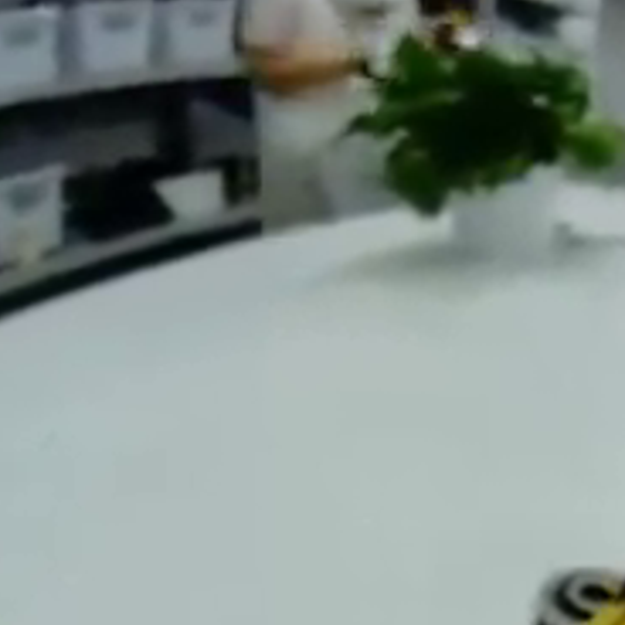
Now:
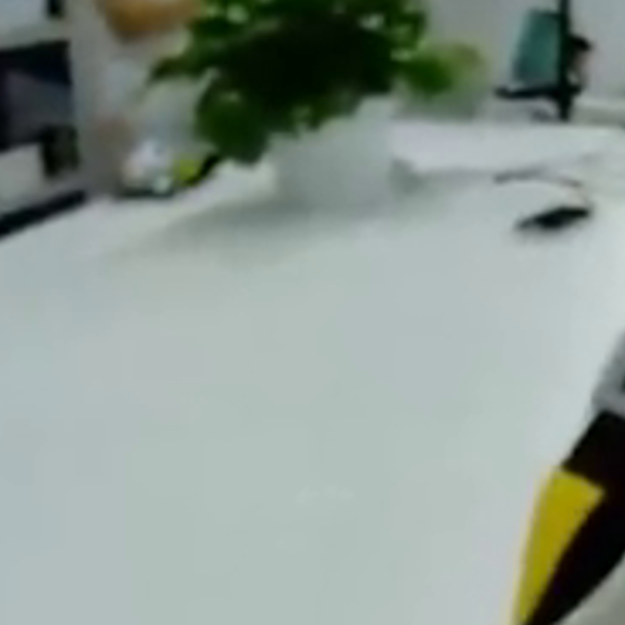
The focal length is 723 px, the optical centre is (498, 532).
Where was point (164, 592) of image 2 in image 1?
[359, 515]
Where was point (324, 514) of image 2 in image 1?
[480, 480]
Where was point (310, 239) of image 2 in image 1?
[481, 287]
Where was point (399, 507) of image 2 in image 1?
[535, 481]
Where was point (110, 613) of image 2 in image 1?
[317, 523]
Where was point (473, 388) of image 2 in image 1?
[602, 411]
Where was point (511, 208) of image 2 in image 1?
out of view
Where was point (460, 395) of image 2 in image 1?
[591, 414]
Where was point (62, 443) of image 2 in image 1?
[275, 417]
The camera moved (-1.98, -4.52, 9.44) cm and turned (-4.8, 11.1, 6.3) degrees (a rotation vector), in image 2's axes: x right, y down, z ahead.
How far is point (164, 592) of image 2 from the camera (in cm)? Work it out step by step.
Match in image 1: (359, 515)
Lens distortion: too large to triangulate
Depth by eye ≈ 22.5 cm
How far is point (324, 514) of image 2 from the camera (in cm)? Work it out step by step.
Match in image 1: (480, 480)
Lens distortion: small
Corrected for the turn = (480, 480) rotated by (4.8, -11.1, -6.3) degrees = (327, 427)
Parallax in y = 427 - 514 = -87 px
Pixels from centre = 427 - 532 = -105 px
Depth = (focal length × move down - pixels from centre × move ahead) / parallax = (723 × (-4.52) - (-105) × 9.44) / (-87) = (-3267.96 - (-991.2)) / (-87) = -2276.76 / (-87) = 26.2 cm
